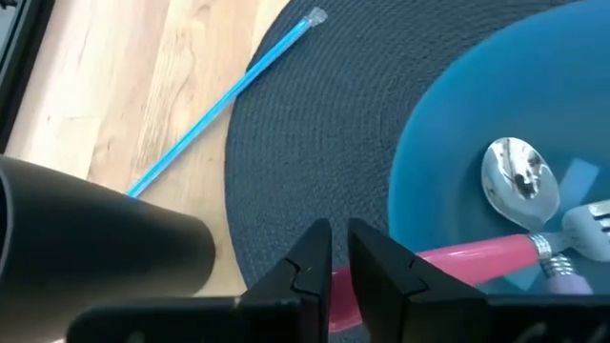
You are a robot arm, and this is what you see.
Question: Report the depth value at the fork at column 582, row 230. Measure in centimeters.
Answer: 14.4 cm.

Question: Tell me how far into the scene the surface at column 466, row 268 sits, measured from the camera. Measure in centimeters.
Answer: 10.9 cm or so.

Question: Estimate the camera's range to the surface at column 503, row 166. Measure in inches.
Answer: About 6.1 in.

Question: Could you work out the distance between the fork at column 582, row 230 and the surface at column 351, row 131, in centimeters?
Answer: About 13.0 cm.

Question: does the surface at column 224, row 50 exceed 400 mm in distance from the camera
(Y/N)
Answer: N

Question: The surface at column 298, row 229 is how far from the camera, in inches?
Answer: About 7.8 in from the camera.

